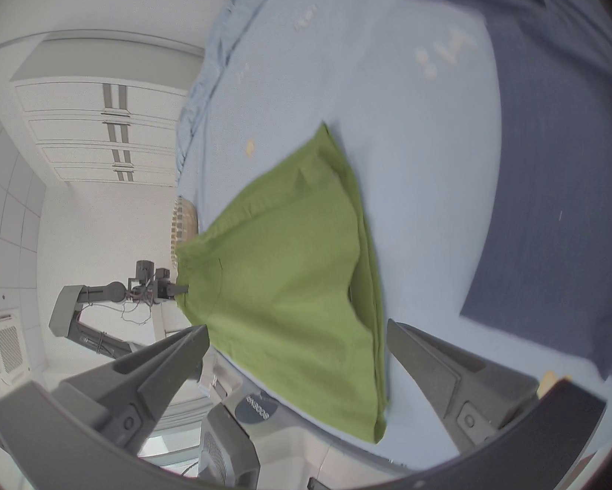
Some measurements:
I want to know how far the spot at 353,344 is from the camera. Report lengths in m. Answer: 0.154 m
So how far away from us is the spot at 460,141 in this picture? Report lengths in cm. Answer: 9.3 cm
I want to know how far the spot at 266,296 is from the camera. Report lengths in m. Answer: 0.239 m
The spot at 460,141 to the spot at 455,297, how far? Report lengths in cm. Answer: 9.8 cm
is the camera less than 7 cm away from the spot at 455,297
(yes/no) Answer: no
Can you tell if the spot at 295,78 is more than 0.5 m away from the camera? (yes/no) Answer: no
